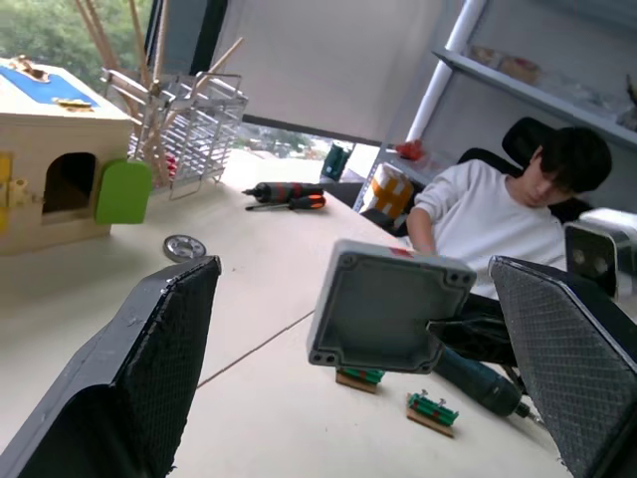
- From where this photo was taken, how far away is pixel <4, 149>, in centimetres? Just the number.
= 28.5
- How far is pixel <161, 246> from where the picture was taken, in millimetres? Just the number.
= 422
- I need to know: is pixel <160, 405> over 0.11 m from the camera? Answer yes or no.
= no
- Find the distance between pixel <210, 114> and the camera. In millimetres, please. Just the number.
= 479
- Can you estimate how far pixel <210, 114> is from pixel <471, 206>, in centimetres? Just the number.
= 79.3
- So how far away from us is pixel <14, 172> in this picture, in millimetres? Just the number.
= 298
